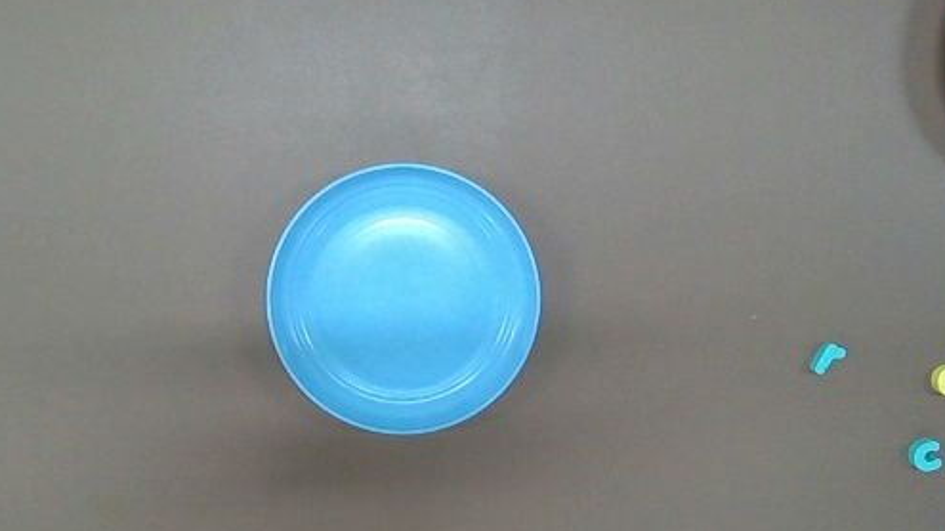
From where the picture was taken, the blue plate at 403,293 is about 55.3 cm away.
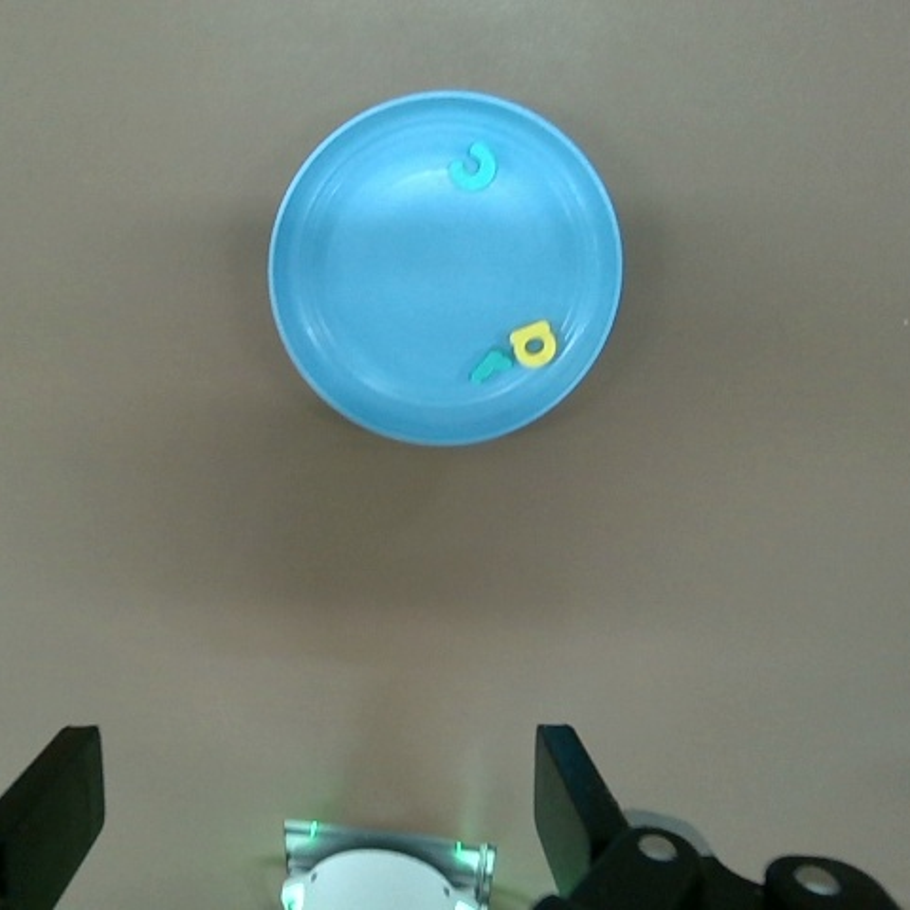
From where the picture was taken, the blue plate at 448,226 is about 41.7 cm away.
